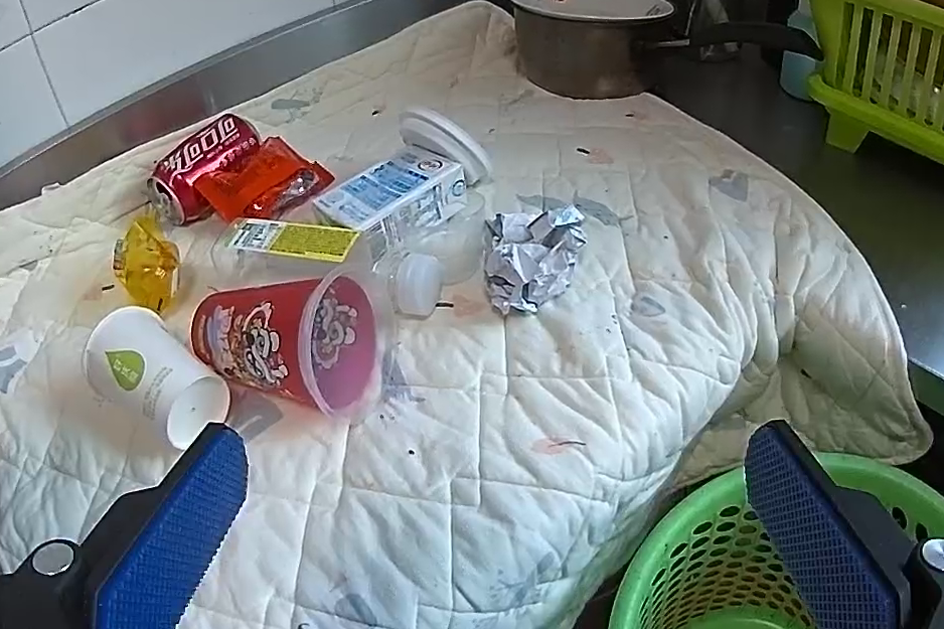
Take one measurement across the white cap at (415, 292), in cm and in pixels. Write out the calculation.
True size ≈ 4.3 cm
Edges: (413, 317), (420, 252)
Size in the image = √((420 − 413)² + (317 − 252)²) = 65 px
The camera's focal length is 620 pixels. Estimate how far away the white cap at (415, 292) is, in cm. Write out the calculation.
Distance from the camera = focal length × true size / size in the image = 620 × 4.3 / 65 = 41.0 cm
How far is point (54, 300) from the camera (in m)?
0.47
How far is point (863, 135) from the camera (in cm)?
52.1
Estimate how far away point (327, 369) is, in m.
0.35
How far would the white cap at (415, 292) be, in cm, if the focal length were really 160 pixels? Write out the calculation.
Distance from the camera = focal length × true size / size in the image = 160 × 4.3 / 65 = 10.6 cm
